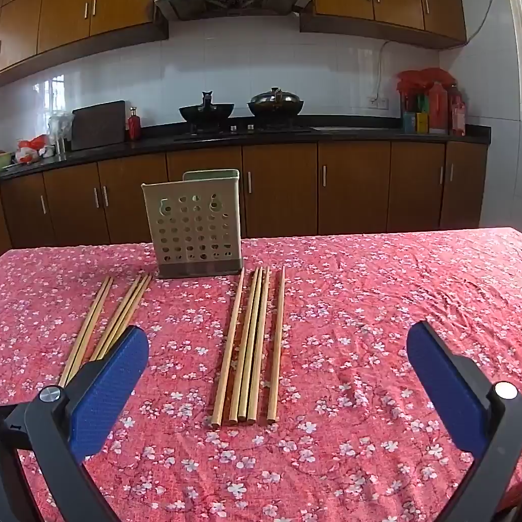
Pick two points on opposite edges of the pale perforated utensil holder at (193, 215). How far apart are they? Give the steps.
Actual span ≈ 12.7 cm
Opposite edges: (149, 227), (239, 221)
Span in the image = √((239 - 149)² + (227 - 221)²) = 90 px
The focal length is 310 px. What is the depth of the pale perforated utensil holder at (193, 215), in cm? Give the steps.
Distance from the camera = focal length · actual span / span in the image = 310 · 12.7 / 90 = 43.7 cm
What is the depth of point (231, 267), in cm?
44.9
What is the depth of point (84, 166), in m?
1.365
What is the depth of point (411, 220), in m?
1.732
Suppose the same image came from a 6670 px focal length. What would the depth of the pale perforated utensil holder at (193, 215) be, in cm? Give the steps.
Distance from the camera = focal length · actual span / span in the image = 6670 · 12.7 / 90 = 941.2 cm
